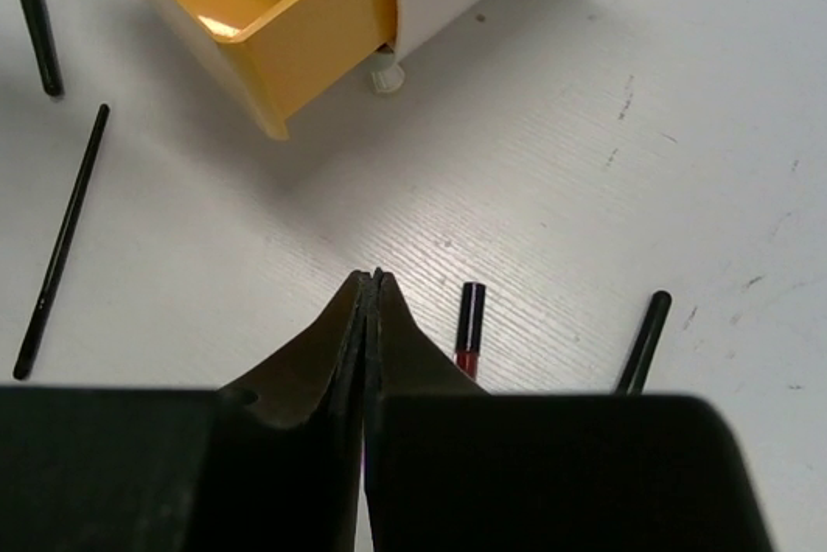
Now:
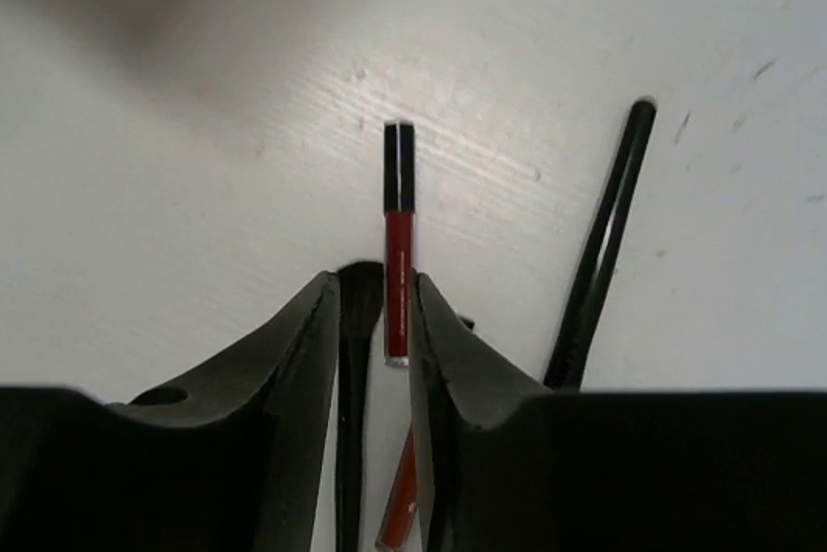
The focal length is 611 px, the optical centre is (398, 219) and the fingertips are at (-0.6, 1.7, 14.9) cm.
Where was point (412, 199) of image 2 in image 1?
[478, 343]
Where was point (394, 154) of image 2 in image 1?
[468, 307]
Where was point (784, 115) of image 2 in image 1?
[770, 318]
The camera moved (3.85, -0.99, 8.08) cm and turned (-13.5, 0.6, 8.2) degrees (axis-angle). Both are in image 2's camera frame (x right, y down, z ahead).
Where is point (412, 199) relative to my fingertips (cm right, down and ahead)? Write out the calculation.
In image 1: (478, 343)
Lens distortion: small
With the camera's turn undone = (478, 343) rotated by (13.5, -0.6, -8.2) degrees = (477, 186)
Disparity in x = 477 - 412 = 65 px
Pixels from centre = 477 - 398 = 79 px
Depth = (focal length * move right - pixels from centre * move ahead) / disparity = (611 * 3.85 - 79 * 8.08) / 65 = (2352.35 - 638.32) / 65 = 1714.03 / 65 = 26.4 cm
Right of the camera = (x - centre x) * depth / focal length = (412 - 398) * 26.4 / 611 = 0.6 cm
Down from the camera = (y - centre y) * depth / focal length = (199 - 219) * 26.4 / 611 = -0.9 cm
Offset = (right, down, depth) - fingertips = (0.6, -0.9, 26.4) - (-0.6, 1.7, 14.9) = (1.2, -2.6, 11.5) cm
Would closing now pinch that exact spot? no
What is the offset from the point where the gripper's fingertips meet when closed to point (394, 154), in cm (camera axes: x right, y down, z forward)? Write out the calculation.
In image 1: (468, 307)
Lens distortion: small
With the camera's turn undone = (468, 307) rotated by (13.5, -0.6, -8.2) degrees = (463, 152)
Disparity in x = 463 - 394 = 69 px
Pixels from centre = 463 - 398 = 65 px
Depth = (focal length * move right - pixels from centre * move ahead) / disparity = (611 * 3.85 - 65 * 8.08) / 69 = (2352.35 - 525.2) / 69 = 1827.15 / 69 = 26.5 cm
Right of the camera = (x - centre x) * depth / focal length = (394 - 398) * 26.5 / 611 = -0.2 cm
Down from the camera = (y - centre y) * depth / focal length = (154 - 219) * 26.5 / 611 = -2.8 cm
Offset = (right, down, depth) - fingertips = (-0.2, -2.8, 26.5) - (-0.6, 1.7, 14.9) = (0.4, -4.5, 11.6) cm
Would closing now pinch that exact spot? no
